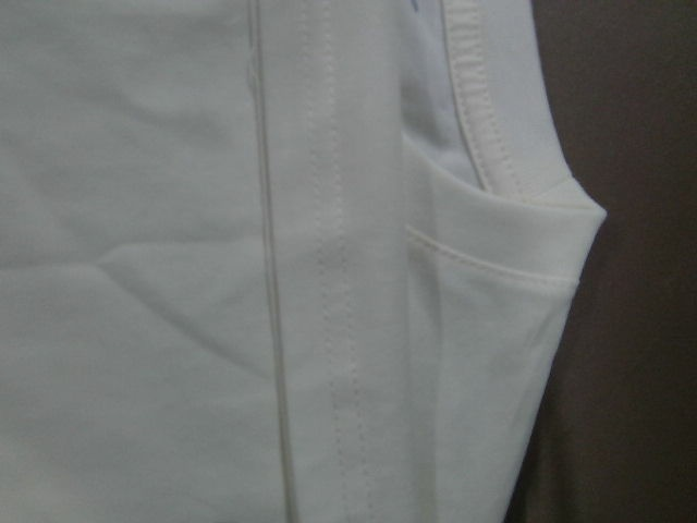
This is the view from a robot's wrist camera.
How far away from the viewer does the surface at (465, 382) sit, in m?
~0.148 metres.
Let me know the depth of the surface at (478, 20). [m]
~0.151 metres.
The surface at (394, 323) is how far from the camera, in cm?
~14.3 centimetres.
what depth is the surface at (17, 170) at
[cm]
~13.4 centimetres.
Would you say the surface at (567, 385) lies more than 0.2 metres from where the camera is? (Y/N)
N.
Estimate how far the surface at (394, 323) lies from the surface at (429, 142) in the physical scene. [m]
~0.054 metres.
